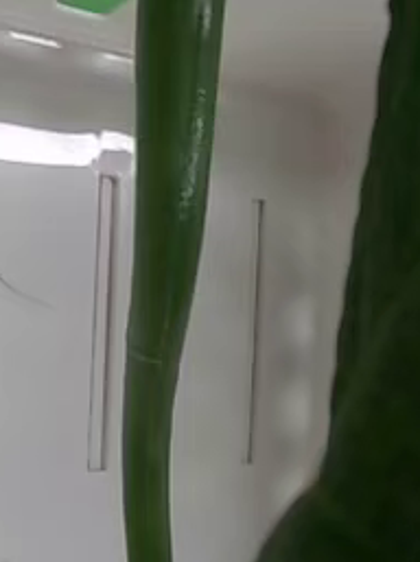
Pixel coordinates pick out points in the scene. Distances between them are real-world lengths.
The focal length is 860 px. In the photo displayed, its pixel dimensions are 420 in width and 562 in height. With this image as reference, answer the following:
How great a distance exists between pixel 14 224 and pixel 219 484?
0.304ft

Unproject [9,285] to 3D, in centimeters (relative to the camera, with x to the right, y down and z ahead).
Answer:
(-4.7, 0.1, 20.2)

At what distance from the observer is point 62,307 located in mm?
209

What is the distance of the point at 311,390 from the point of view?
0.836ft

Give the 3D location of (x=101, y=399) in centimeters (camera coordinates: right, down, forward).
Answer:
(-2.7, 3.0, 21.5)

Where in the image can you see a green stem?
(165, 320)

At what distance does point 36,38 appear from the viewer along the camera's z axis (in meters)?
0.20

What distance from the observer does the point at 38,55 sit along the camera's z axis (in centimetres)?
20.7

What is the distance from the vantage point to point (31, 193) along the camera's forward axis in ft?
0.68

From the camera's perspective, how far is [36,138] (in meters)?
0.21

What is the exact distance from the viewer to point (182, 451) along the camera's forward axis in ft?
0.76

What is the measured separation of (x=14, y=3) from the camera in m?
0.19
